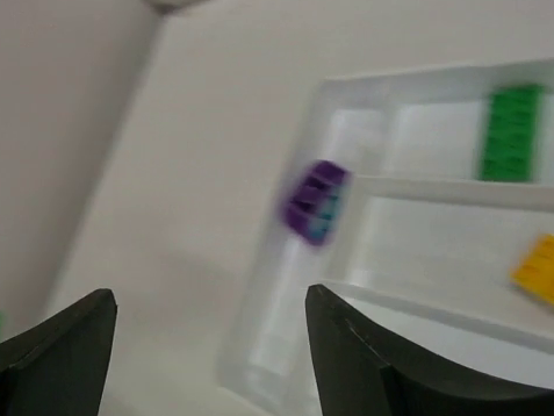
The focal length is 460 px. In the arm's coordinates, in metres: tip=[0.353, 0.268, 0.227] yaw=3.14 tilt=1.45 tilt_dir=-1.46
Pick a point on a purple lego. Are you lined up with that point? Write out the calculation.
Purple lego: at (310, 209)
Where the gripper would land if lowered straight down: (442, 390)
Error right in the picture ≈ -0.050 m
Error up in the picture ≈ 0.135 m
Picture right, in the arm's axes = (cos(yaw), sin(yaw)) = (cos(3.14), sin(3.14)) = (-1.000, 0.002)
Picture up, in the arm's axes = (-sin(yaw), cos(yaw)) = (-0.002, -1.000)
Move = error right · picture right + error up · picture up = -0.050 · (-1.000, 0.002) + 0.135 · (-0.002, -1.000) = (0.050, -0.135) m
Target = tip + move = (0.353, 0.268) + (0.050, -0.135) = (0.403, 0.133) m
Distance to move = √(0.050² + (-0.135)²) = 0.144 m
Lined up (within 0.02 m)? 0.144 ≥ 0.02, so no
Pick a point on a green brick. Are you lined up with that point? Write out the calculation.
Green brick: at (509, 151)
Where the gripper would land if lowered straight down: (442, 390)
Error right in the picture ≈ 0.081 m
Error up in the picture ≈ 0.130 m
Picture right, in the arm's axes = (cos(yaw), sin(yaw)) = (cos(3.14), sin(3.14)) = (-1.000, 0.002)
Picture up, in the arm's axes = (-sin(yaw), cos(yaw)) = (-0.002, -1.000)
Move = error right · picture right + error up · picture up = 0.081 · (-1.000, 0.002) + 0.130 · (-0.002, -1.000) = (-0.081, -0.130) m
Target = tip + move = (0.353, 0.268) + (-0.081, -0.130) = (0.272, 0.138) m
Distance to move = √((-0.081)² + (-0.130)²) = 0.153 m
Lined up (within 0.02 m)? 0.153 ≥ 0.02, so no
